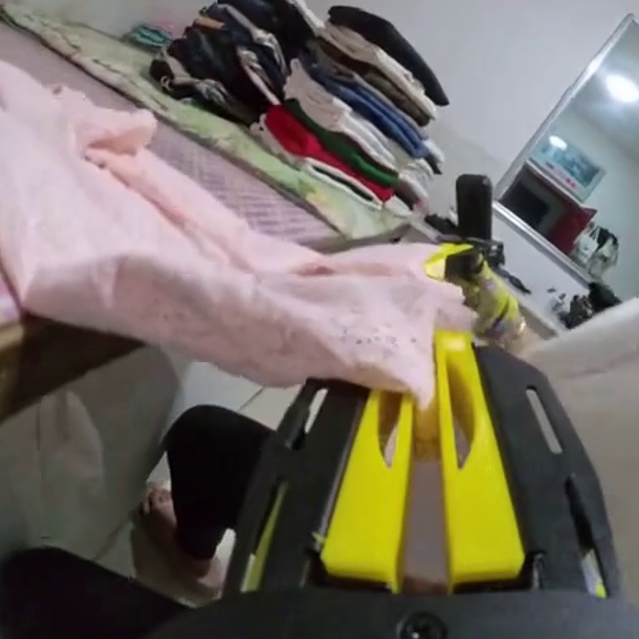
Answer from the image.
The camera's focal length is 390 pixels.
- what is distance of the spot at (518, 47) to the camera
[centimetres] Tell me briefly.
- The spot at (518, 47) appears at a camera distance of 134.7 centimetres.
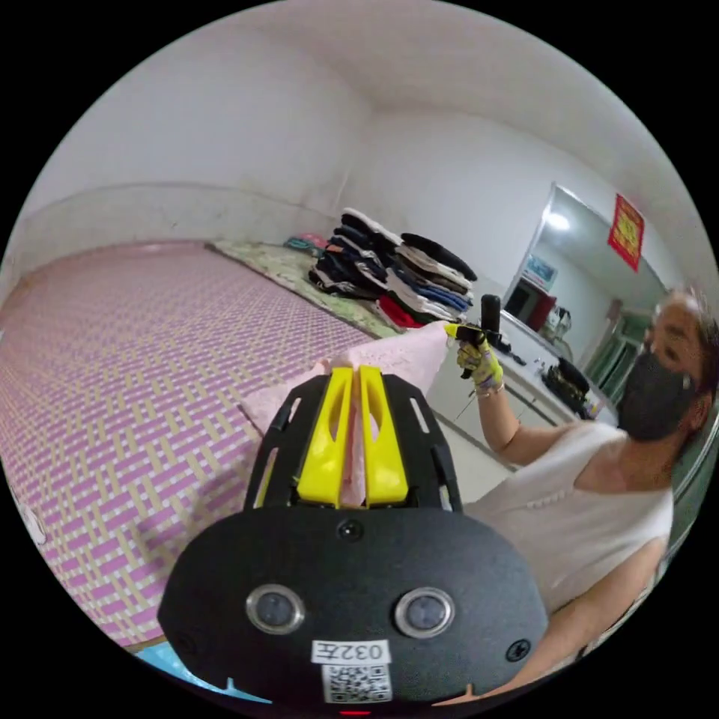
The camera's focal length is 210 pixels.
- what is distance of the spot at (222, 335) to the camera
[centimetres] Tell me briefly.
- The spot at (222, 335) appears at a camera distance of 52.0 centimetres.
